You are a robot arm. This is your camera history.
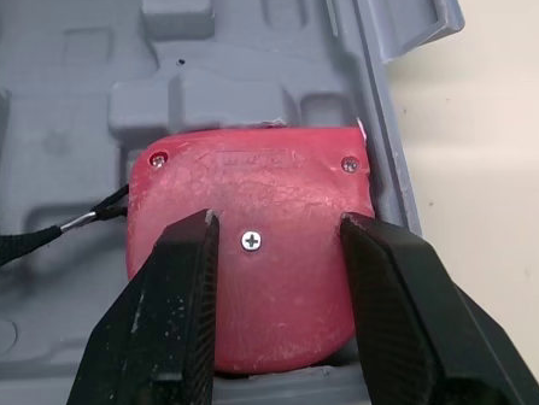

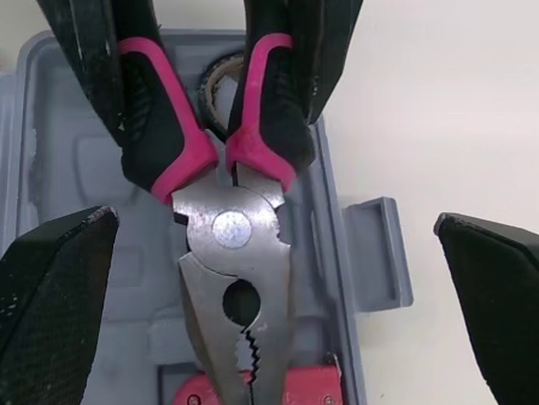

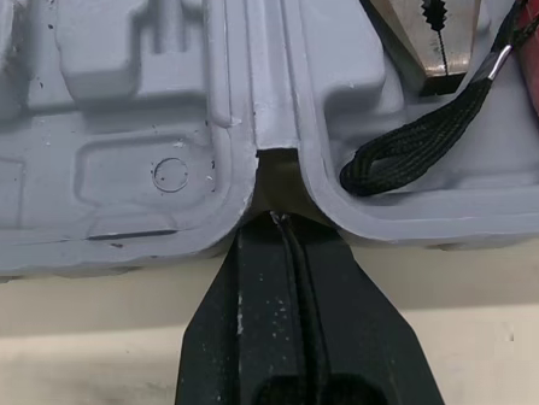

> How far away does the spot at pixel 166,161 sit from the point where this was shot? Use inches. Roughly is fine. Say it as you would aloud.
four inches
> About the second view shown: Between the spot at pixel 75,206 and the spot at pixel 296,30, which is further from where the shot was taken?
the spot at pixel 75,206
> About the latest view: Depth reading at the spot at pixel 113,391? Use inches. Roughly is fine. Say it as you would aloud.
four inches
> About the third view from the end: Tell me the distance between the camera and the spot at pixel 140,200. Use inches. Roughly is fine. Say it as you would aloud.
four inches
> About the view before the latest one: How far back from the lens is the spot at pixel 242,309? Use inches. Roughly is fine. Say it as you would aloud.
four inches
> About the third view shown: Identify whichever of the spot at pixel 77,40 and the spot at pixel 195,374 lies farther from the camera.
the spot at pixel 77,40
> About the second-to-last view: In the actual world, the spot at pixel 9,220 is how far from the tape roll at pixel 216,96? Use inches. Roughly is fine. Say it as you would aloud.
four inches
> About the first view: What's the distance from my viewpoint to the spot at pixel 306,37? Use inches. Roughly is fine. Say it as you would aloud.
six inches
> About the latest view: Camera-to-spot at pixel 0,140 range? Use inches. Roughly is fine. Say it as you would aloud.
four inches
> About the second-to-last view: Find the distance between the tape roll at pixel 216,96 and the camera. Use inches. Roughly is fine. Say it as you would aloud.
eight inches
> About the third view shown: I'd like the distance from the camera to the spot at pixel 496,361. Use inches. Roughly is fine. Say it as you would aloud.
four inches
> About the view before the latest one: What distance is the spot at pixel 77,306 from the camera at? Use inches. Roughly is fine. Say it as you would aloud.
three inches
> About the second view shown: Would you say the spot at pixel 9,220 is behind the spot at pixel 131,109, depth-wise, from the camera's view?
yep
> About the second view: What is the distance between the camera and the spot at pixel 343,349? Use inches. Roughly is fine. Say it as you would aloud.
seven inches
